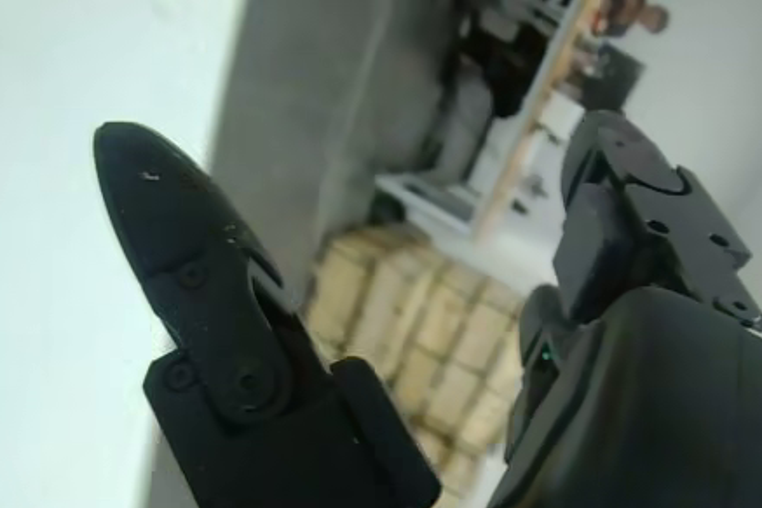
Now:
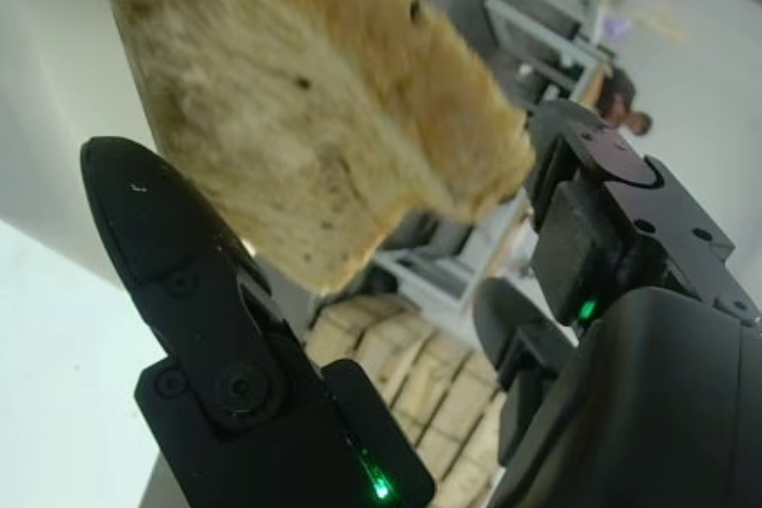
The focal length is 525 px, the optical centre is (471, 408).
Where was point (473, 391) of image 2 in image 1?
[491, 320]
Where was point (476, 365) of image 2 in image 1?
[492, 293]
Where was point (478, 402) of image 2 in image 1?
[497, 331]
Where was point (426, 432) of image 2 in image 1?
[444, 364]
